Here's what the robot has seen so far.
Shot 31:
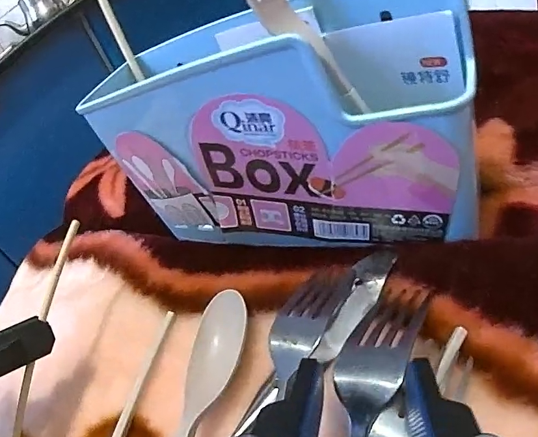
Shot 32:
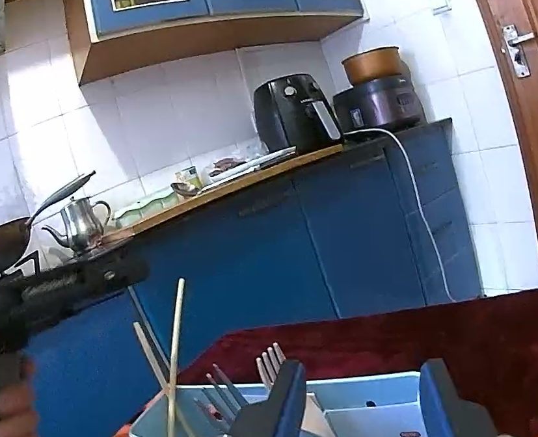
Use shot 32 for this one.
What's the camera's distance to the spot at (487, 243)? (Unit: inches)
55.9
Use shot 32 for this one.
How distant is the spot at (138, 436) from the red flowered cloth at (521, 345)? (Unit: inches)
13.2
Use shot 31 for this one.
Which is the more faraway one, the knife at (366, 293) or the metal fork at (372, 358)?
knife
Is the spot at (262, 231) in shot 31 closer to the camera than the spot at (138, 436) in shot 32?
yes
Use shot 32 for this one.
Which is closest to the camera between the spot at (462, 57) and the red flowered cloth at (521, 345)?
red flowered cloth at (521, 345)
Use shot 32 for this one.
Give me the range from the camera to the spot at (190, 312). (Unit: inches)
32.7
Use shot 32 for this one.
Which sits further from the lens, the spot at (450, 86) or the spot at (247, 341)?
spot at (450, 86)
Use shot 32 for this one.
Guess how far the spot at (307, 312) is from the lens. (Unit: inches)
39.3
